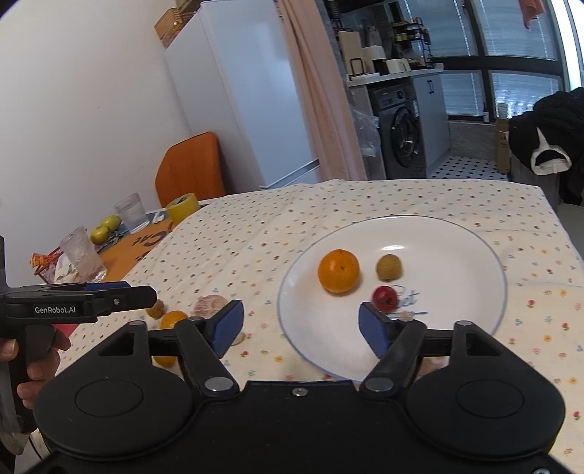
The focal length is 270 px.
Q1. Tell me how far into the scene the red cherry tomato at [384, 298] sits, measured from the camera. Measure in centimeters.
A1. 22.6

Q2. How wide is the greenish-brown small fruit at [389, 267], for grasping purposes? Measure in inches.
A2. 1.1

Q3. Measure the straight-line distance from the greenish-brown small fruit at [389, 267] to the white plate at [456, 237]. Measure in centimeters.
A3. 8.0

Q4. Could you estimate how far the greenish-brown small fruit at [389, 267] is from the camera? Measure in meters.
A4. 0.258

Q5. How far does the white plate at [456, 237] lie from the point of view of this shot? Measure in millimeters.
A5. 249

